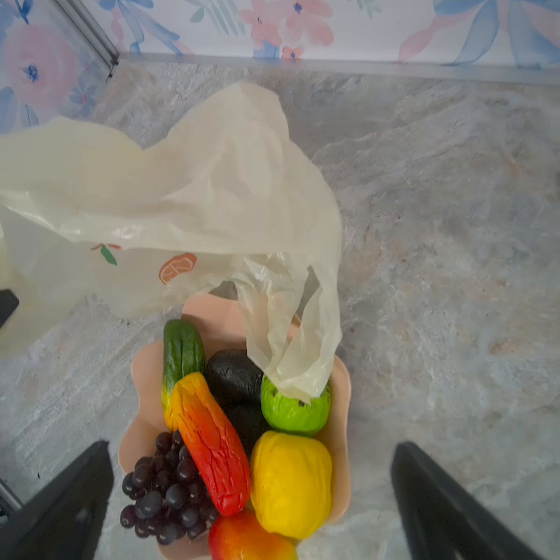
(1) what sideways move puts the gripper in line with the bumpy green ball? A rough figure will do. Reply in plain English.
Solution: It comes to 3 centimetres to the right.
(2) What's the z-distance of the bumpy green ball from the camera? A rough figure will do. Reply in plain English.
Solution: About 27 centimetres.
